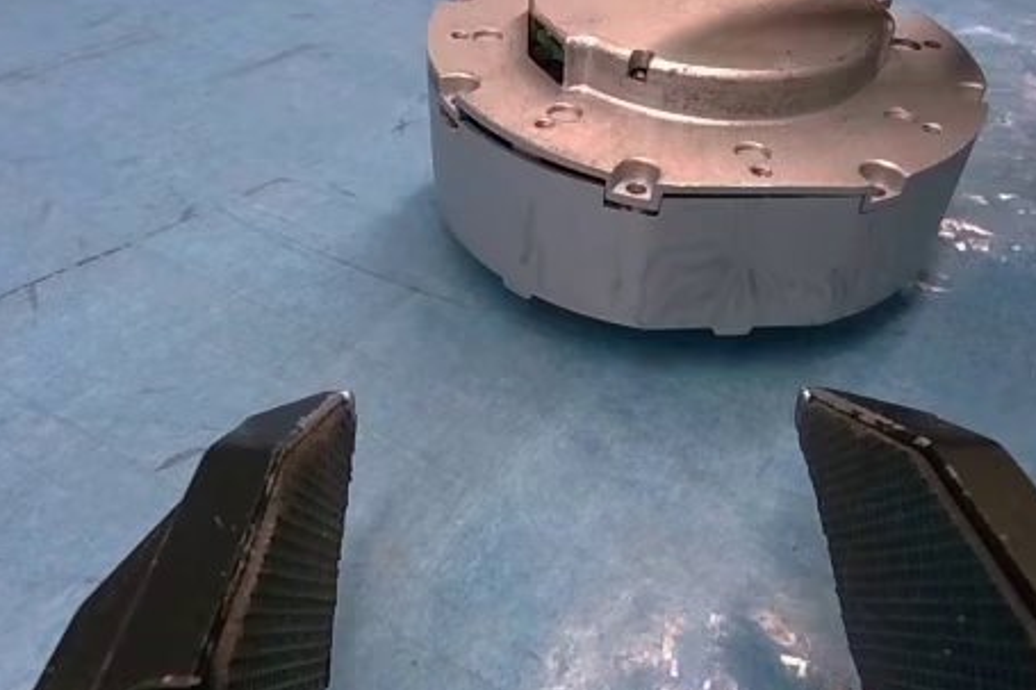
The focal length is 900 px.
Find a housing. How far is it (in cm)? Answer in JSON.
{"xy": [684, 231], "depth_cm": 12.8}
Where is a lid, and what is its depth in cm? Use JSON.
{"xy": [706, 35], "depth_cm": 14.0}
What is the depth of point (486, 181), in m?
0.141
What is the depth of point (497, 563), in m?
0.119
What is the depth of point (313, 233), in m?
0.175
